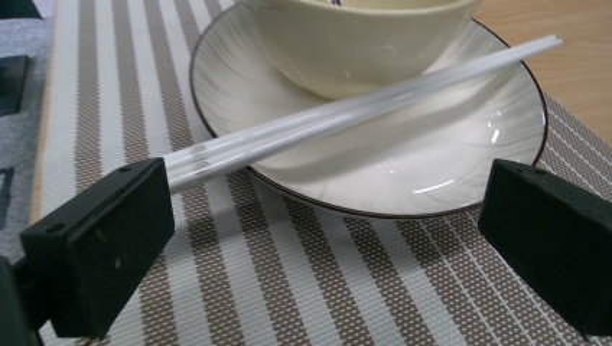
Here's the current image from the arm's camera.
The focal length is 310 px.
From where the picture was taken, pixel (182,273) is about 127 mm away.
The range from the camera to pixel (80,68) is 192 mm.
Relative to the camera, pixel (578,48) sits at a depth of 246 mm.
